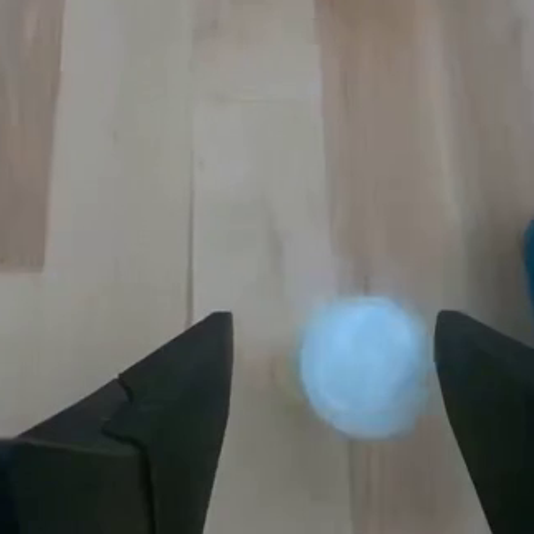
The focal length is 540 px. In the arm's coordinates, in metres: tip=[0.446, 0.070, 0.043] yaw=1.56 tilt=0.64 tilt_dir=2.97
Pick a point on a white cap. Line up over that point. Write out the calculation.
White cap: at (366, 362)
Where the gripper would land: (339, 331)
Gap right in the image ≈ 0.003 m
Gap up in the image ≈ -0.006 m
Image right, in the arm's axes = (cos(yaw), sin(yaw)) = (cos(1.56), sin(1.56)) = (0.011, 1.000)
Image up, in the arm's axes = (-sin(yaw), cos(yaw)) = (-1.000, 0.011)
Move = gap right × image right + gap up × image up = 0.003 × (0.011, 1.000) + (-0.006) × (-1.000, 0.011) = (0.006, 0.003) m
New position = tip + move = (0.446, 0.070) + (0.006, 0.003) = (0.452, 0.073) m
Distance to move = √(0.006² + 0.003²) = 0.007 m
Already lined up (within 0.02 m)? 0.007 < 0.02, so yes
